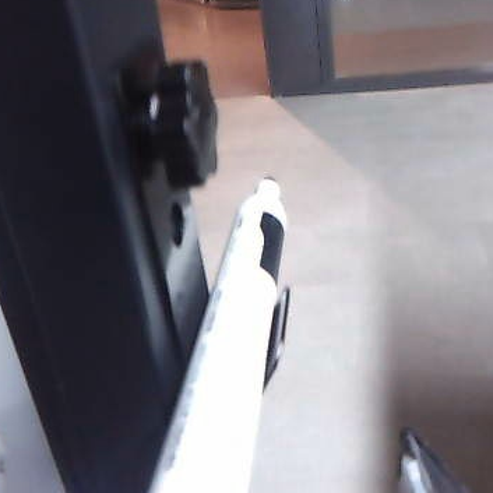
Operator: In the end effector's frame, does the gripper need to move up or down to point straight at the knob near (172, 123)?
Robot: up
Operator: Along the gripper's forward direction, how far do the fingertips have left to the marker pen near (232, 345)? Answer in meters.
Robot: 0.029 m
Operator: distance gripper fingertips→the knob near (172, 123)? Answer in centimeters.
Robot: 5.0 cm
